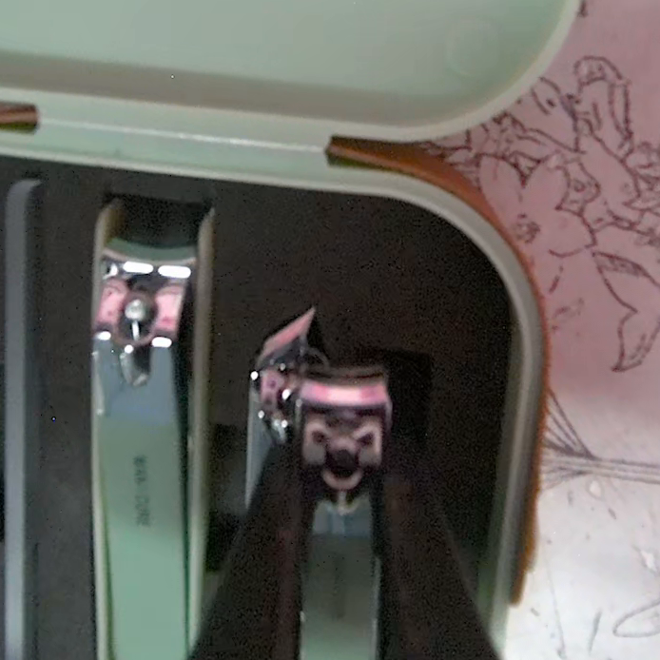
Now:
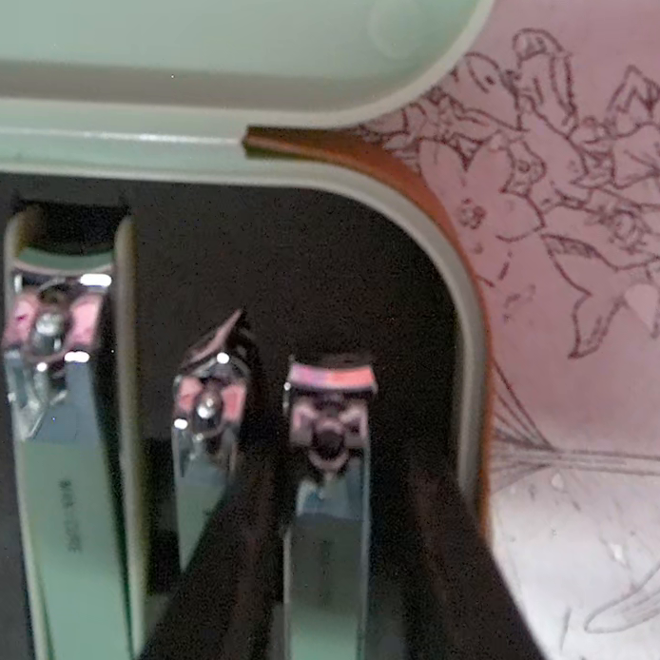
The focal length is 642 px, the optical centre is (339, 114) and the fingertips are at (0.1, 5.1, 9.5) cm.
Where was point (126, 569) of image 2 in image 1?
[188, 545]
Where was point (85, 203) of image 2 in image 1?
[170, 199]
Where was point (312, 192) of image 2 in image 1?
[388, 201]
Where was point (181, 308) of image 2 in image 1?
[255, 303]
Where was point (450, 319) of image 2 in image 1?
[509, 329]
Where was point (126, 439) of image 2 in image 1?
[196, 423]
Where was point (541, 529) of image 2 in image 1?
[576, 534]
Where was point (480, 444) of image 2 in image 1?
[533, 450]
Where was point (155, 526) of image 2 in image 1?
[215, 507]
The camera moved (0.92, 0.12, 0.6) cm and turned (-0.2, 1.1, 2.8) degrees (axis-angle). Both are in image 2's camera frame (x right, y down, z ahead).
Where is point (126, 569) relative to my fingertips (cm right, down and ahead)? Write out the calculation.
In image 1: (188, 545)
Lens distortion: small
With the camera's turn undone = (188, 545) rotated by (0.2, -1.1, -2.8) degrees = (197, 551)
Parallax in x = 197 - 126 = 71 px
Pixels from centre = 197 - 339 = -142 px
Depth = (focal length * move right - pixels from centre * move ahead) / parallax = (642 * 0.92 - (-142) * 0.6) / 71 = (590.64 - (-85.2)) / 71 = 675.84 / 71 = 9.5 cm
Right of the camera: about -3.2 cm
Down from the camera: about 6.3 cm
Offset = (right, down, depth) - fingertips = (-3.2, 6.3, 9.5) - (0.1, 5.1, 9.5) = (-3.3, 1.2, 0.0) cm
If I closed now, would that point be between the fingertips? maybe
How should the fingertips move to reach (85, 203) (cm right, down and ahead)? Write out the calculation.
In image 1: (170, 199)
Lens distortion: small
With the camera's turn undone = (170, 199) rotated by (0.2, -1.1, -2.8) degrees = (161, 206)
Parallax in x = 161 - 85 = 76 px
Pixels from centre = 161 - 339 = -178 px
Depth = (focal length * move right - pixels from centre * move ahead) / parallax = (642 * 0.92 - (-178) * 0.6) / 76 = (590.64 - (-106.8)) / 76 = 697.44 / 76 = 9.2 cm
Right of the camera = (x - centre x) * depth / focal length = (85 - 339) * 9.2 / 642 = -3.6 cm
Down from the camera = (y - centre y) * depth / focal length = (203 - 114) * 9.2 / 642 = 1.3 cm
Offset = (right, down, depth) - fingertips = (-3.6, 1.3, 9.2) - (0.1, 5.1, 9.5) = (-3.7, -3.8, -0.3) cm
If I closed now, would that point be between the fingertips? no
